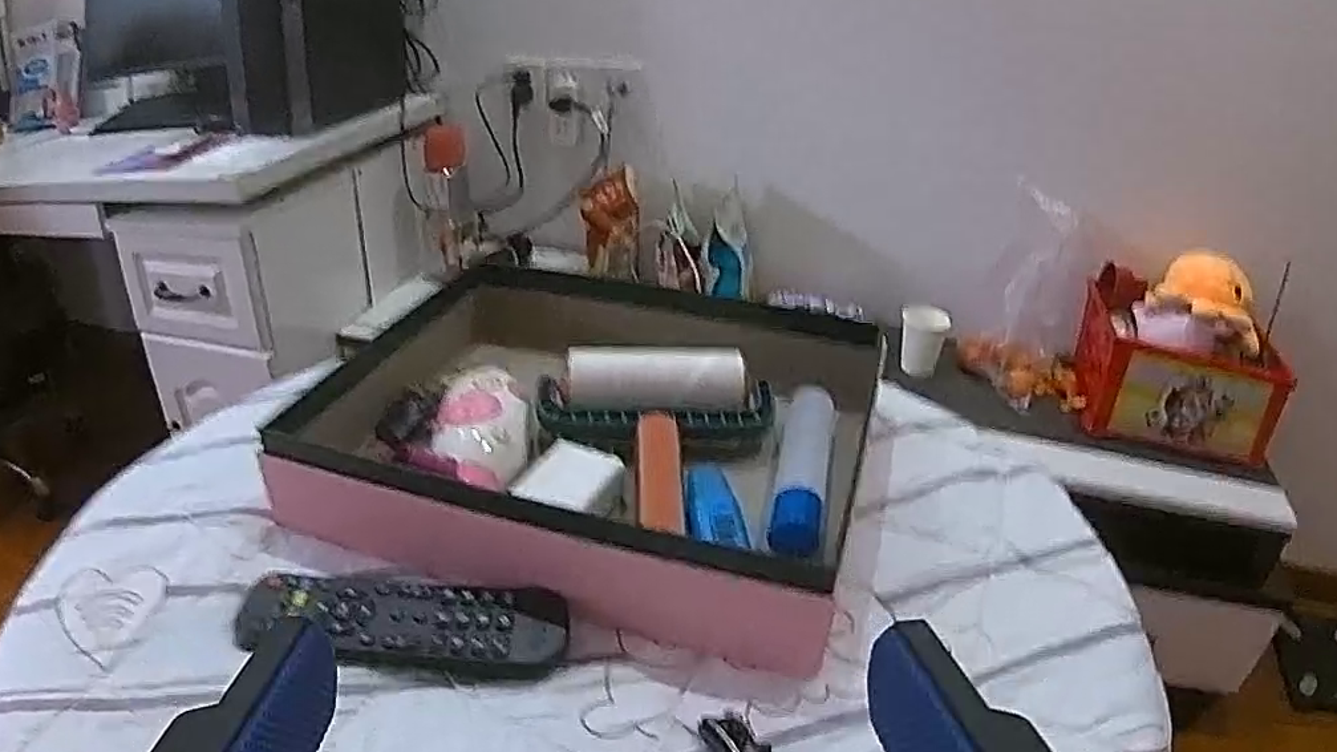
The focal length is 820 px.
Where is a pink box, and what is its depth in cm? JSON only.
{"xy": [756, 607], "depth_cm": 30.9}
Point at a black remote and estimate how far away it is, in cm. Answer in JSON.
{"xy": [380, 619], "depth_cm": 33.3}
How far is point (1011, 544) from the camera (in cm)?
37.6
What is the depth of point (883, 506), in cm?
40.7
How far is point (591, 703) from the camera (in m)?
0.308
